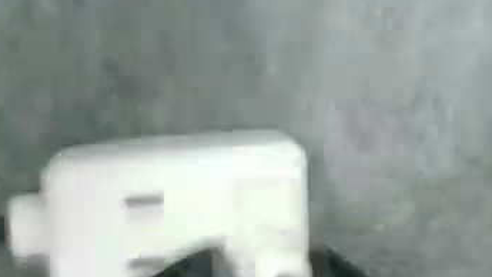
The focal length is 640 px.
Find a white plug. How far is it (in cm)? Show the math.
Pixel: (171, 202)
Edges: (6, 229), (308, 229)
Size in the image = 308 - 6 = 302 px
Actual size ≈ 6.2 cm
Depth = focal length × actual size / size in the image = 640 × 6.2 / 302 = 13.1 cm
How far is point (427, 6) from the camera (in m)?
0.15
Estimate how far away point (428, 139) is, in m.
0.15
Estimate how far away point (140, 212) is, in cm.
12.5
